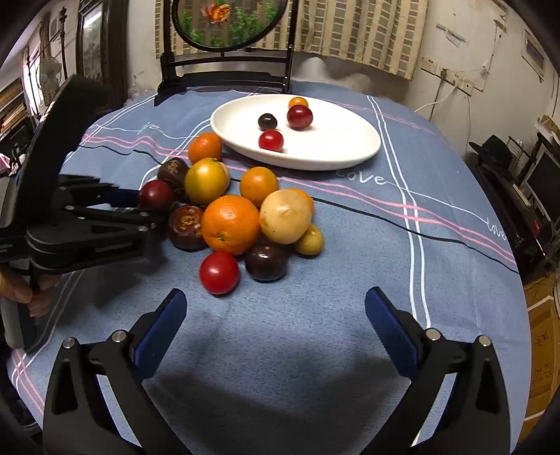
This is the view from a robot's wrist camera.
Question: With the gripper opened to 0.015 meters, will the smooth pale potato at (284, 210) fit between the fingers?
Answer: no

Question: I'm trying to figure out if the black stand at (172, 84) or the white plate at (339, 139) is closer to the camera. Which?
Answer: the white plate

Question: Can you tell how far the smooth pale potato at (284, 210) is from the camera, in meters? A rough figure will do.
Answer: 0.14 meters

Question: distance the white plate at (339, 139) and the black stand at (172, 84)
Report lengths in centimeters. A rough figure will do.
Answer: 50 centimeters

